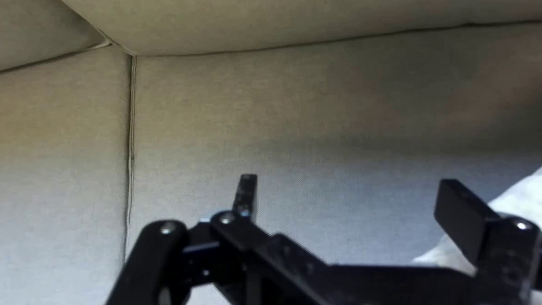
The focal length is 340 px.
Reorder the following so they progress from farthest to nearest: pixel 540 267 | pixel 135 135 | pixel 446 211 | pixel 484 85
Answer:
pixel 135 135
pixel 484 85
pixel 446 211
pixel 540 267

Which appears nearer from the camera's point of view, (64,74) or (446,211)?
(446,211)

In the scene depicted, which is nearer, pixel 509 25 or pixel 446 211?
pixel 446 211

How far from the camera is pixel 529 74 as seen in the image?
0.297 metres

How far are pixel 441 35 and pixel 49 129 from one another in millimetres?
487

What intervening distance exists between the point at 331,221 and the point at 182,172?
179mm

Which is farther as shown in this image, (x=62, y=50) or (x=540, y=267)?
(x=62, y=50)

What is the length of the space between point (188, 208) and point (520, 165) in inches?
12.79

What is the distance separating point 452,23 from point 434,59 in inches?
1.44

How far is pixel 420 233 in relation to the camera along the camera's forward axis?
299 millimetres

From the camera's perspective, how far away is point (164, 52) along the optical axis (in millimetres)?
416

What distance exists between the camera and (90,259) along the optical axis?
407 millimetres

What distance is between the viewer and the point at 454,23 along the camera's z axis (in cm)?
31.9

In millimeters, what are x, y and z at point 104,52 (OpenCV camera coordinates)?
(-223, -133, 458)

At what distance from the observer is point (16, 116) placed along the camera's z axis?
47.1cm

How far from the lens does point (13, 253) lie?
437 mm

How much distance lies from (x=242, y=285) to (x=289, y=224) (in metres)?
0.228

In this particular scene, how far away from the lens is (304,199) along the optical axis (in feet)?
1.078

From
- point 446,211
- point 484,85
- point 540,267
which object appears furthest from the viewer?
point 484,85

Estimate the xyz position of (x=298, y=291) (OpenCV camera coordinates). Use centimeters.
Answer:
(0.6, 3.3, 7.8)

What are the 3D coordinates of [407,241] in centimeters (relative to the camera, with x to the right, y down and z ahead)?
(12.4, 8.0, 30.0)

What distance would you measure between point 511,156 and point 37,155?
0.544 metres

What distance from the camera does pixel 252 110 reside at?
1.223 ft
